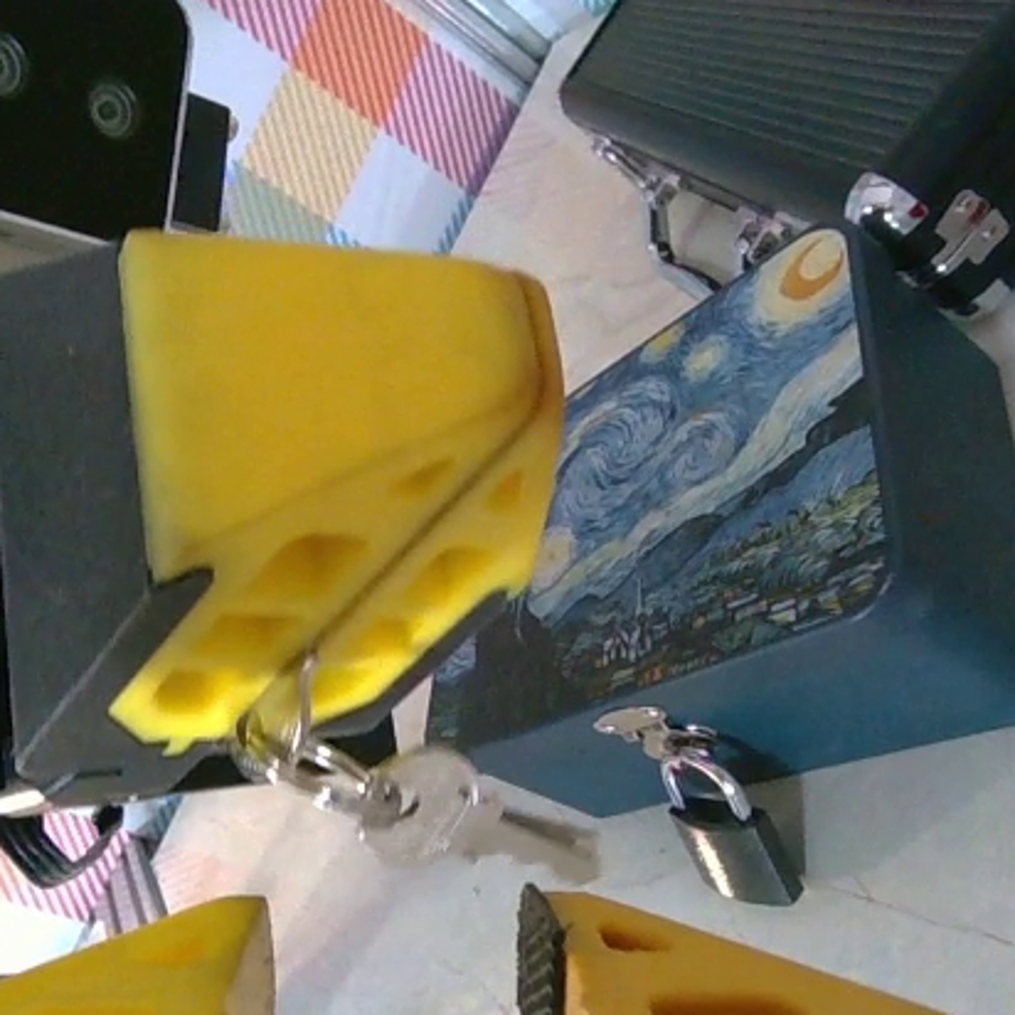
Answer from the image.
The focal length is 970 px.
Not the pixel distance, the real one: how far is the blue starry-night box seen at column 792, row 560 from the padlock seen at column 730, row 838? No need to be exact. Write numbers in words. Nine centimetres.
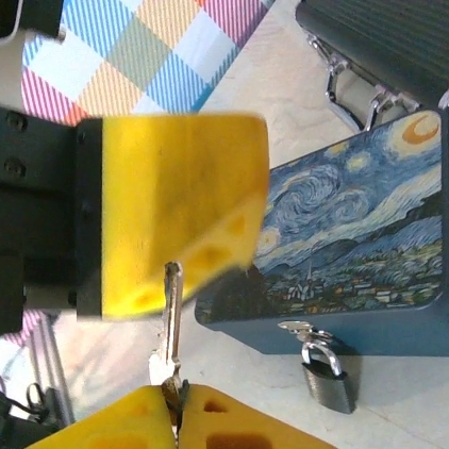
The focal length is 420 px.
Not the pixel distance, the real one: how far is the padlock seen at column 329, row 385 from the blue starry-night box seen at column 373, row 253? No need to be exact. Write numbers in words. Nine centimetres.
